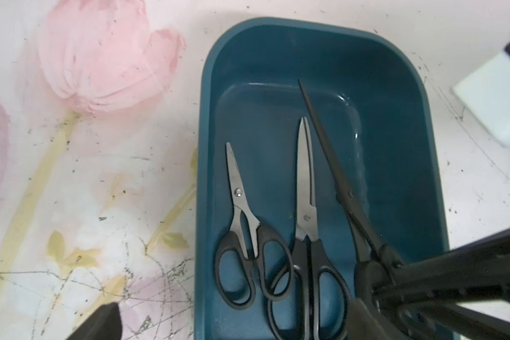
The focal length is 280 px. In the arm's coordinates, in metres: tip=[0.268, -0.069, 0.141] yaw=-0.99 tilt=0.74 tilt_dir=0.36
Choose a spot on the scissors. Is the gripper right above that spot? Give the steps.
Scissors: at (262, 233)
Spot straight below the gripper: (212, 288)
Gap right in the picture ≈ 0.046 m
Gap up in the picture ≈ 0.028 m
Picture right, in the arm's axes = (cos(yaw), sin(yaw)) = (cos(-0.99), sin(-0.99)) = (0.549, -0.836)
Picture up, in the arm's axes = (-sin(yaw), cos(yaw)) = (0.836, 0.549)
Move = gap right × picture right + gap up × picture up = 0.046 × (0.549, -0.836) + 0.028 × (0.836, 0.549) = (0.049, -0.023) m
Goal = tip + move = (0.268, -0.069) + (0.049, -0.023) = (0.317, -0.092) m
Distance to move = √(0.049² + (-0.023)²) = 0.054 m
Lined up (within 0.02 m)? 0.054 ≥ 0.02, so no
